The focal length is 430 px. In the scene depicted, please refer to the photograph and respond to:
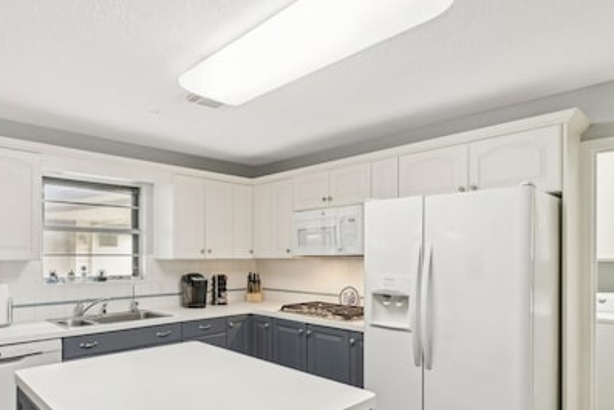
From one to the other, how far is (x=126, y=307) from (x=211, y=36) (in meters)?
2.56

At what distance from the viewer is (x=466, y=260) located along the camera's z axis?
2413 millimetres

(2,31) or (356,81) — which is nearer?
(2,31)

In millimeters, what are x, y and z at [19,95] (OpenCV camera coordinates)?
(-1817, -688, 2562)

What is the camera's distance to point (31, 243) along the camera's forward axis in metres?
2.81

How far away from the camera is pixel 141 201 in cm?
393

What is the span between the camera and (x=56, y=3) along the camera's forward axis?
168 centimetres

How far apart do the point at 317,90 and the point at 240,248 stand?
2057 millimetres

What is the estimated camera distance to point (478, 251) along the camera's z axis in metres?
2.37

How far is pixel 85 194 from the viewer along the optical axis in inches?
139

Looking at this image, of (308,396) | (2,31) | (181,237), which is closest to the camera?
(308,396)

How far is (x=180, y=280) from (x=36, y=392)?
265 cm

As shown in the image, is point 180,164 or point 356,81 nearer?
point 356,81

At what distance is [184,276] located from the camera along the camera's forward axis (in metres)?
3.99

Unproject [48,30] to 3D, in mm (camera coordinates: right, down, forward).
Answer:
(-1162, -777, 1863)

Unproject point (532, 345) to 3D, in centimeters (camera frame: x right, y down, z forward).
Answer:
(111, 71, 224)

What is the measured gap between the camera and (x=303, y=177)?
3992 millimetres

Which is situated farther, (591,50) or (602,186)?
(602,186)

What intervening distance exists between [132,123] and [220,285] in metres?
1.82

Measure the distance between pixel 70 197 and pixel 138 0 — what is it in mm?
2294

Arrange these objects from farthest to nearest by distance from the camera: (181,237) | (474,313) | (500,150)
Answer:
(181,237)
(500,150)
(474,313)

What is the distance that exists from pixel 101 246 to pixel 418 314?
8.89 ft

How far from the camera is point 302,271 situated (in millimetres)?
4332
